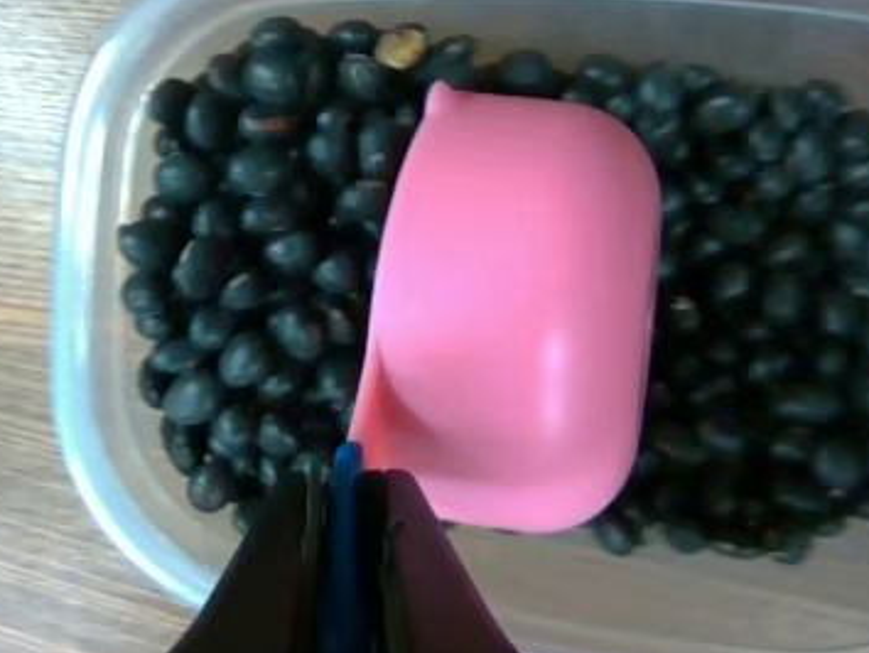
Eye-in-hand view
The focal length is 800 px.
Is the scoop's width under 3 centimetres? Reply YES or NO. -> NO
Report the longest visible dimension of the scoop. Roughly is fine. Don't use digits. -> seven centimetres
